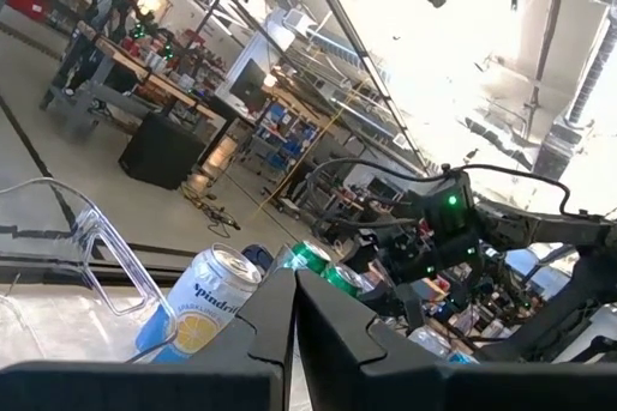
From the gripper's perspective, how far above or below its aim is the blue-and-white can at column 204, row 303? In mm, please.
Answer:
down: 125mm
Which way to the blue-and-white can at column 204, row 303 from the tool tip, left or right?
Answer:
left
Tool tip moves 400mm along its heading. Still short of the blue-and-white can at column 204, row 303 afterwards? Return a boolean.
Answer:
false
